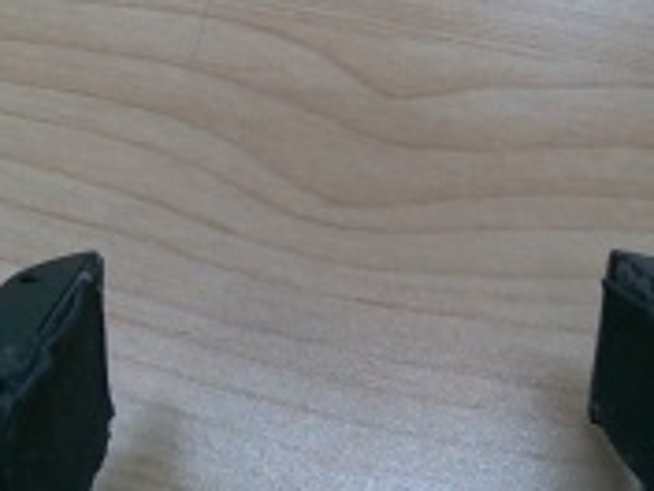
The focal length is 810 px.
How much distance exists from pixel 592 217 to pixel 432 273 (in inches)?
1.09

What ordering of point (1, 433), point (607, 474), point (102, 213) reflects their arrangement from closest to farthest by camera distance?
point (1, 433) < point (607, 474) < point (102, 213)

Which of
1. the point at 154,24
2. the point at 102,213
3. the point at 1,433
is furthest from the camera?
the point at 154,24

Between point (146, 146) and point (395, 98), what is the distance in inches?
1.75

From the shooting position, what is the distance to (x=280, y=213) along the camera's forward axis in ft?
0.431

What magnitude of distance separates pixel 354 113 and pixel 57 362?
3.17 inches

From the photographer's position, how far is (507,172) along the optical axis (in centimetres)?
13.5

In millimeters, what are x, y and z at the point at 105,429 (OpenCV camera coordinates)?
(-30, 25, 109)

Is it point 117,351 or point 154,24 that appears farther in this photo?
point 154,24

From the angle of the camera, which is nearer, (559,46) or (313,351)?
(313,351)

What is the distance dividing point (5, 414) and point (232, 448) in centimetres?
4.9

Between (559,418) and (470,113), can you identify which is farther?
(470,113)

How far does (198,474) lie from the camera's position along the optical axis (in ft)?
0.356

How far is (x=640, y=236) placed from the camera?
0.129 m

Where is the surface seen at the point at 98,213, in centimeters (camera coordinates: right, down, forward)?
(-3.8, -0.5, 13.2)

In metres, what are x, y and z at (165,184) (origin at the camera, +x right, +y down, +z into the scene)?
(-0.027, -0.010, 0.135)

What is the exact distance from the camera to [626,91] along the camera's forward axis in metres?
0.144

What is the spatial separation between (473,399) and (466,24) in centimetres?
7.5

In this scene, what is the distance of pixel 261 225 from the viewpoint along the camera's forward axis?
13.0 cm

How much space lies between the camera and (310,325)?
120 millimetres

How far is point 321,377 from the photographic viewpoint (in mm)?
116

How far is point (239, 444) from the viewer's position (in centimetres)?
11.1

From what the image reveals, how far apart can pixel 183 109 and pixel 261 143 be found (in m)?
0.016
